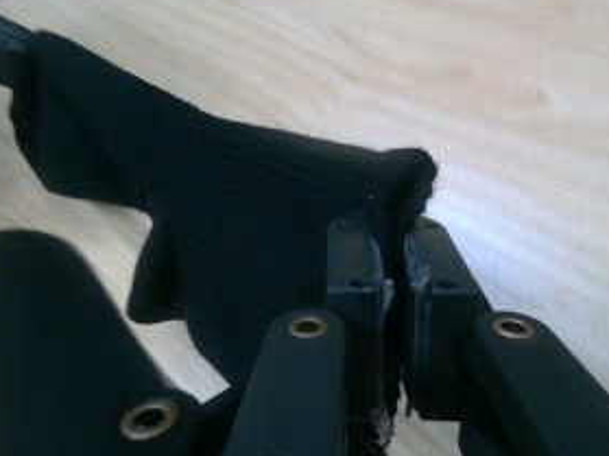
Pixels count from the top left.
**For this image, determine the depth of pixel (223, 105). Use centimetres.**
28.9

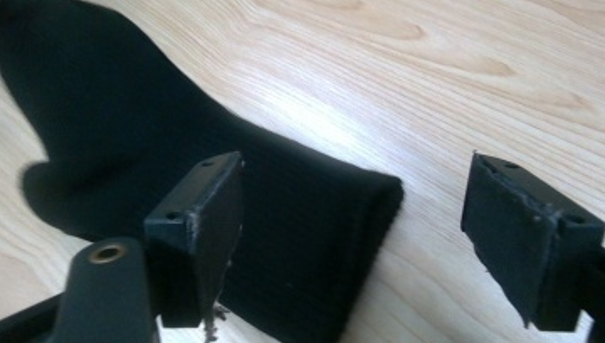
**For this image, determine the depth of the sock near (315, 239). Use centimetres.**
12.8

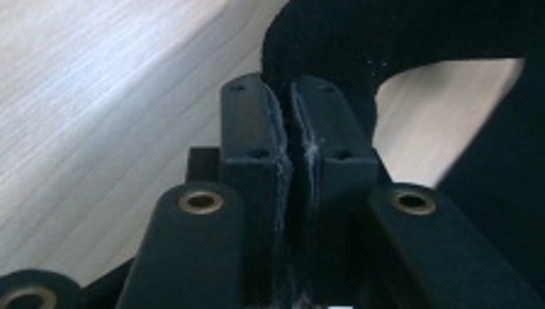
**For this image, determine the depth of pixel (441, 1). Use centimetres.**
19.2

